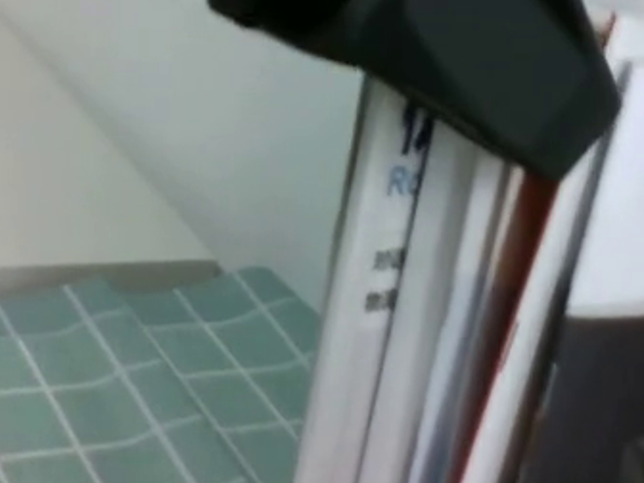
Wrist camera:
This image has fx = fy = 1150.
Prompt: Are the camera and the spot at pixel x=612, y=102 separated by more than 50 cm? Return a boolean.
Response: false

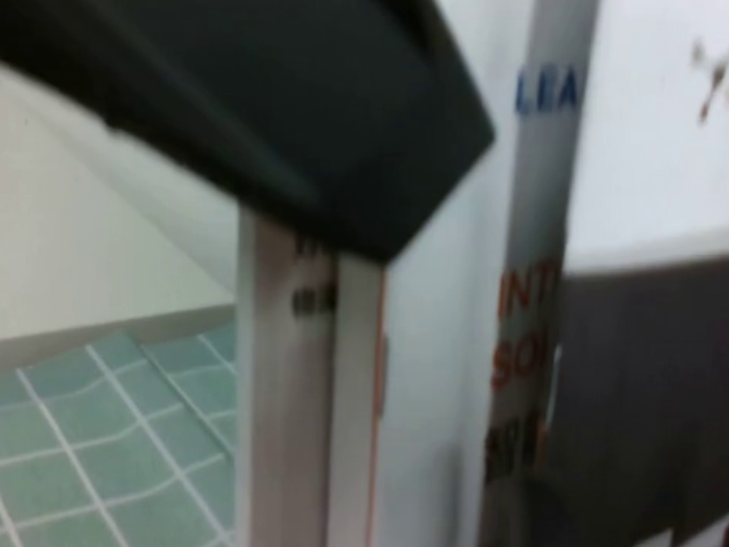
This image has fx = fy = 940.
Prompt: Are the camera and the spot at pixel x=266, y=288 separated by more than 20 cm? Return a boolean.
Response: false

